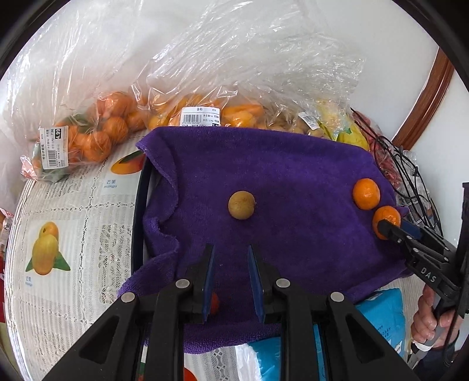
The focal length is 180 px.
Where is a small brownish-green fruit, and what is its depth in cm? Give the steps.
Position in the image: (241, 202)
Opposite edges: (238, 219), (244, 190)
Size in the image = √((244 − 238)² + (219 − 190)²) = 30 px
Physical size ≈ 2.7 cm
Distance from the camera = focal length × physical size ÷ size in the image = 180 × 2.7 ÷ 30 = 16.2 cm
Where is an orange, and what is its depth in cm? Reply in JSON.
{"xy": [367, 196], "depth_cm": 19.0}
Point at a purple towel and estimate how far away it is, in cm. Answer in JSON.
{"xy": [307, 226], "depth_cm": 18.2}
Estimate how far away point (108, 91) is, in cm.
17.2
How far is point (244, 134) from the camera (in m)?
0.20
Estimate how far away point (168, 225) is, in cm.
15.5
